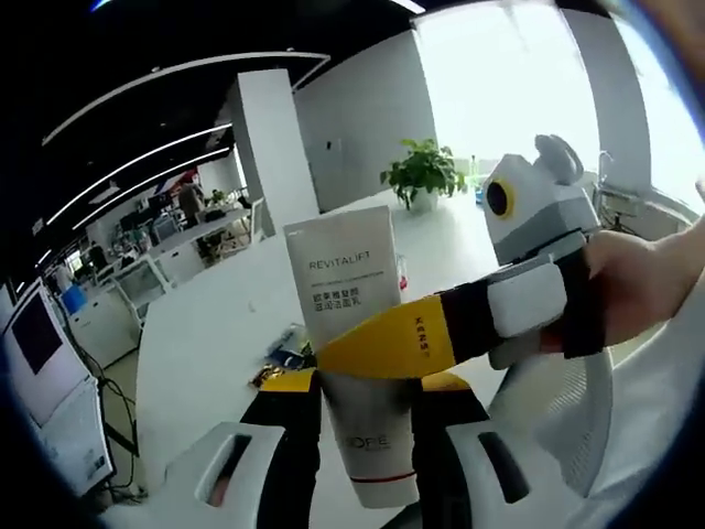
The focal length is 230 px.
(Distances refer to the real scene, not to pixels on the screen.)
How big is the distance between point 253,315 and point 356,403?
56.0cm

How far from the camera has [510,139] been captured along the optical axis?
1669 mm

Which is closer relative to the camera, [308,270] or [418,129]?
[308,270]

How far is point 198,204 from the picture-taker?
347.2cm

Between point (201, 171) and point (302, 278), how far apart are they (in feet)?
21.32

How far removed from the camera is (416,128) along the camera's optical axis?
2.29 metres

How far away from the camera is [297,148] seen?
2.81 meters

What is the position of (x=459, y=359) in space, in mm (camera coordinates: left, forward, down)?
(-40, 79, 37)

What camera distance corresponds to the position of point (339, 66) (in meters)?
2.47

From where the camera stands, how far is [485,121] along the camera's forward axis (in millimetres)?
1763

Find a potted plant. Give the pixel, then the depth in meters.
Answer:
[424,176], 0.954 meters

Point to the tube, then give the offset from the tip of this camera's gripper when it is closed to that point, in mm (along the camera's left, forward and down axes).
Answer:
[348,279], offset (1, -14, -43)

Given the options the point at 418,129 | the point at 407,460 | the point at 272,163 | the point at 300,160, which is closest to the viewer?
the point at 407,460

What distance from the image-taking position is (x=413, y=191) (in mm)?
1016

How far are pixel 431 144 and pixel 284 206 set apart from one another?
7.628 feet

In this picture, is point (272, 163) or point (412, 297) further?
point (272, 163)

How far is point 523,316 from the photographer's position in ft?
0.23

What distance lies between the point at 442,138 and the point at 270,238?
2153 millimetres

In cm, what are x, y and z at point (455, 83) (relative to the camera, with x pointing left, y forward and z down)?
(-103.4, 173.6, -190.2)

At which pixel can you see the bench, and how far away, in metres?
(209,332), 0.537 metres
